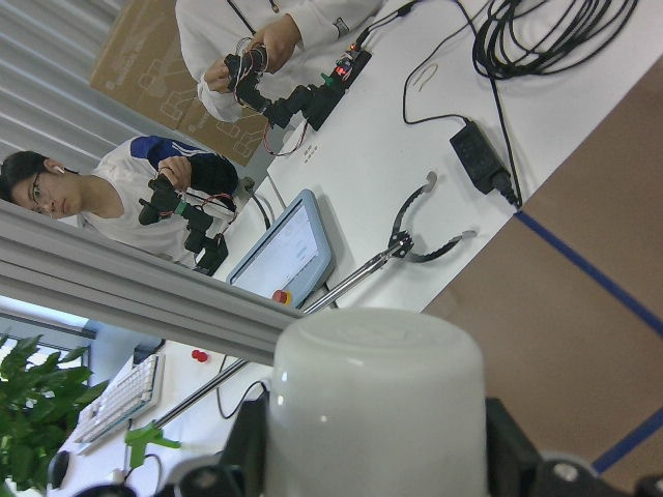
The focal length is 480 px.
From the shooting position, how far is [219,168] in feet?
4.945

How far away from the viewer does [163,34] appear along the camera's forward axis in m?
2.449

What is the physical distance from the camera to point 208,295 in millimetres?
419

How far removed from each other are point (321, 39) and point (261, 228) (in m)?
0.509

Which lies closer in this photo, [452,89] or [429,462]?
[429,462]

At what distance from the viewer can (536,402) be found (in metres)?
0.452

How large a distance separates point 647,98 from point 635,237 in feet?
0.484

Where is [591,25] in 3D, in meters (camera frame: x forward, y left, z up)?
(0.638, -0.342, 0.297)

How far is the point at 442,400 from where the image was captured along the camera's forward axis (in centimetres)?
11.4

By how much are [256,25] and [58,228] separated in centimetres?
107.4

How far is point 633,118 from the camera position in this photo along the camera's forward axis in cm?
47.9

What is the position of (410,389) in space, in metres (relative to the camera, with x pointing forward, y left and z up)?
(0.111, -0.018, -0.032)

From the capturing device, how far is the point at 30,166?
126.5 centimetres

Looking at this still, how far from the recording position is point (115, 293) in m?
0.383

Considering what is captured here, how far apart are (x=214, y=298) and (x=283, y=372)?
314 millimetres

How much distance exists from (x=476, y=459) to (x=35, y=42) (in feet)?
10.792

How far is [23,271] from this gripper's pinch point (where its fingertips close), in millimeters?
302

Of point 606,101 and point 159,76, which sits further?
point 159,76

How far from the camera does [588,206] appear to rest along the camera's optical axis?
1.581ft

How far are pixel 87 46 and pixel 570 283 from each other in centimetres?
306.3

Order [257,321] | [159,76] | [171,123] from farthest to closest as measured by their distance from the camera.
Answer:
[171,123]
[159,76]
[257,321]

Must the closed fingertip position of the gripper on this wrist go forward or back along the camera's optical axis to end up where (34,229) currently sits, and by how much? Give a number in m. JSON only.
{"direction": "forward", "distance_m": 0.179}

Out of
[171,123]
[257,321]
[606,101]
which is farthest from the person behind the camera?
[171,123]

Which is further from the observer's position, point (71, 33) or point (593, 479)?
point (71, 33)

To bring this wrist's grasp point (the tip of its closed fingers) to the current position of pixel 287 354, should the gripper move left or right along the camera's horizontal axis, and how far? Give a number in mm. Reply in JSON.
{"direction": "left", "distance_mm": 24}

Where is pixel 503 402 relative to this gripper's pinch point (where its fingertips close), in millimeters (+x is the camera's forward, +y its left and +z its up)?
(314, -156, -94)

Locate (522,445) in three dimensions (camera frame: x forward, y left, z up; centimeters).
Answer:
(12.1, -4.8, -5.0)
